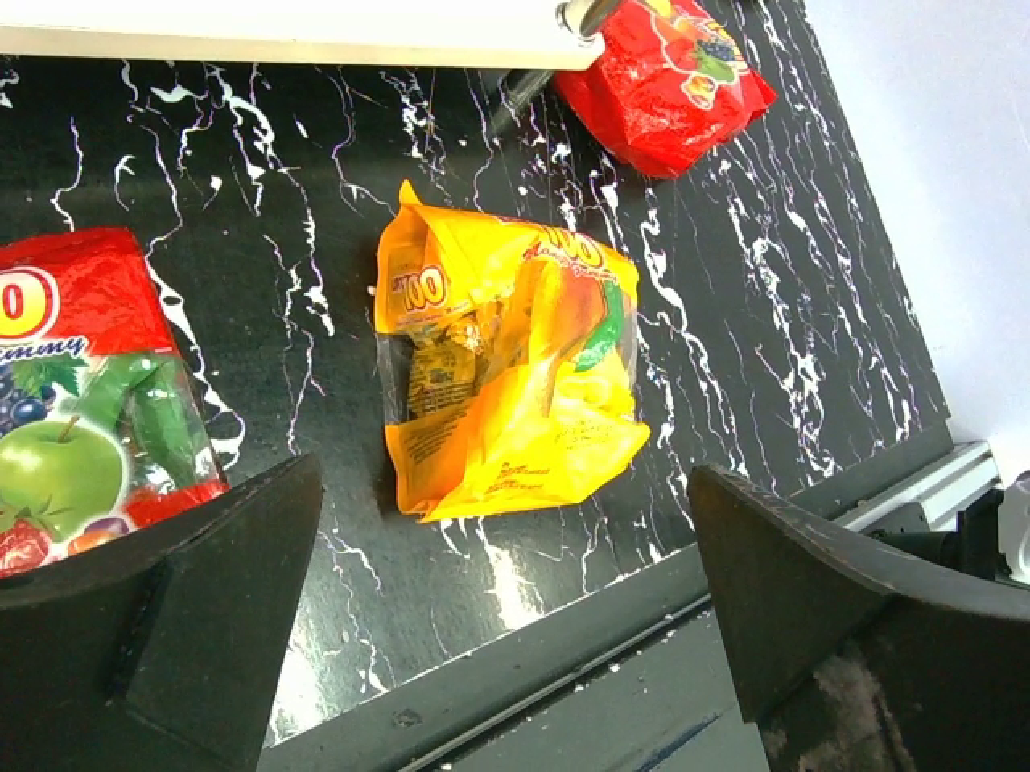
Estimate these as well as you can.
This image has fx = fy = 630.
Operator: Suppose the red candy bag seen at (670, 89) gets bumped leftward in the photo. Does that move it toward the centre?
(A) yes
(B) no
Robot: A
Operator: Is the red candy bag seen at (670, 89) more or less of a hazard to an arm working on the left side of the view than to one on the right?
(A) less
(B) more
Robot: A
